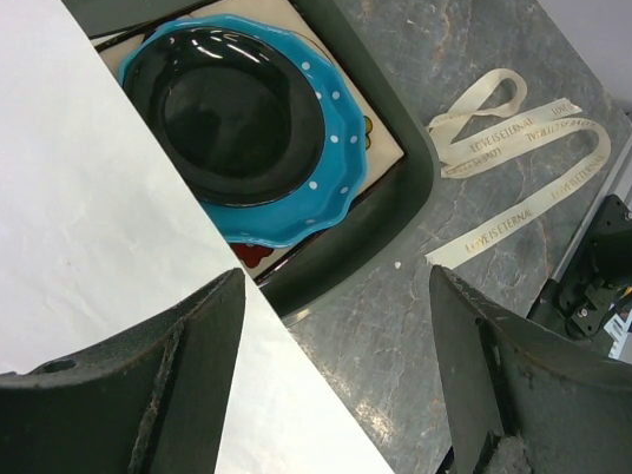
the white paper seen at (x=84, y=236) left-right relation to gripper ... left
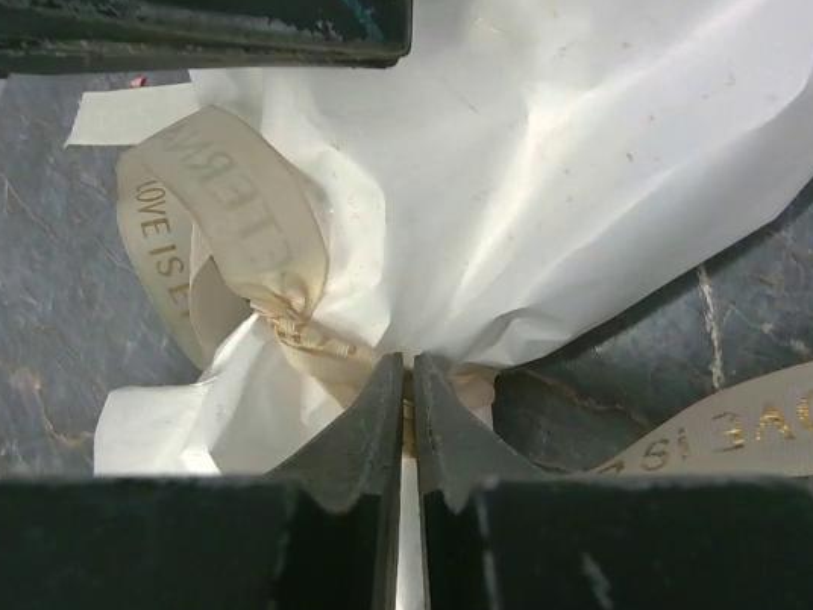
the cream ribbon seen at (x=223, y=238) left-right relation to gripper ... left
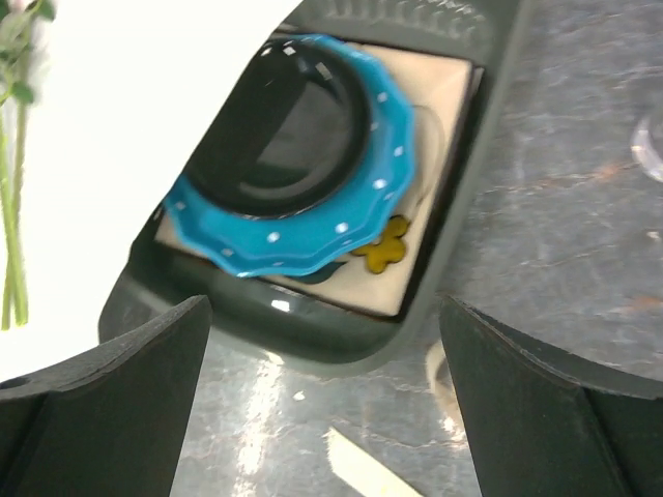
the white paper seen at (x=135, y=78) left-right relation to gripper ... left
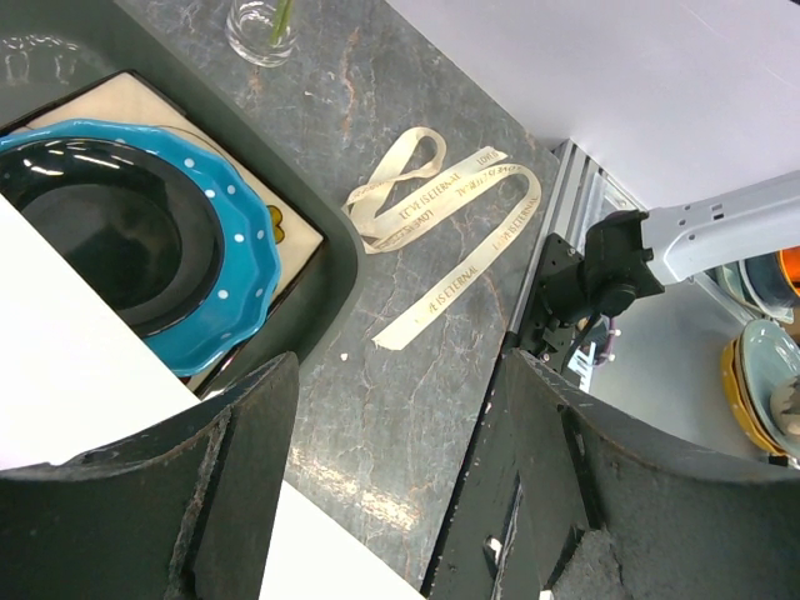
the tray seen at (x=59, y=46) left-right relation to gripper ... left
